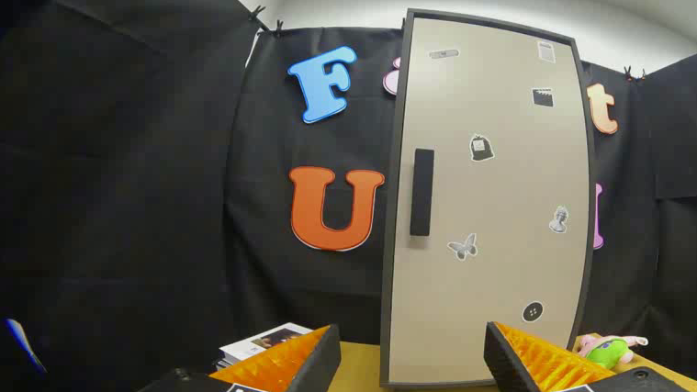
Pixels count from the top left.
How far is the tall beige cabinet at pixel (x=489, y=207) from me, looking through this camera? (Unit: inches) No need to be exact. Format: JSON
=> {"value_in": 17}
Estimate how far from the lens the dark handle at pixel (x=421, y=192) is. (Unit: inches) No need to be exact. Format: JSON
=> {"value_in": 17}
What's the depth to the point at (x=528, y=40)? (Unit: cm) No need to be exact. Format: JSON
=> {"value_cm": 43}
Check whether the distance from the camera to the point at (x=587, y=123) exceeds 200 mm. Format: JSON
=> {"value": true}
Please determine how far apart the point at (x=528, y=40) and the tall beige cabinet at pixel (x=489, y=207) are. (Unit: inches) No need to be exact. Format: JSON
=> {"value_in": 16}
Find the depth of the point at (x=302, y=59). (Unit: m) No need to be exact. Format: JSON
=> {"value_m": 1.08}
